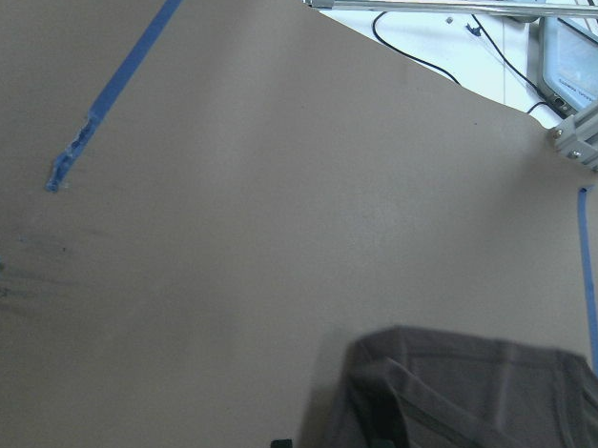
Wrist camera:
(1) Quick one: depth of the surface at [216, 52]?
Solution: 336 millimetres
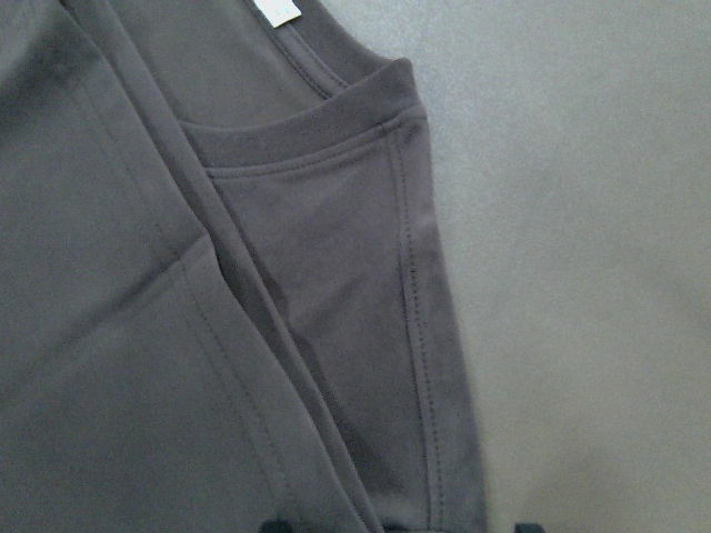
(2) Quick one: depth of the surface at [220, 168]?
Solution: 186 millimetres
